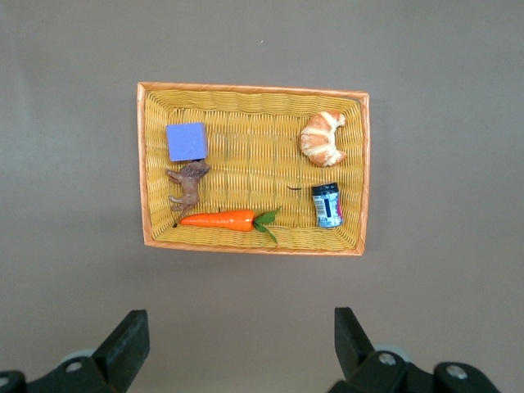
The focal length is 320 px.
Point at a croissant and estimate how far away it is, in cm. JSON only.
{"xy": [317, 137], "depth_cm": 55.2}
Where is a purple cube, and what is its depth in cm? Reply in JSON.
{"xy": [186, 138], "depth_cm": 53.3}
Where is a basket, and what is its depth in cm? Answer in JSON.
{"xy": [254, 123], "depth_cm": 59.6}
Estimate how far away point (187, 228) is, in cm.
59.4
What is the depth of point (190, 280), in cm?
62.9
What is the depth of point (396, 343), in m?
0.64
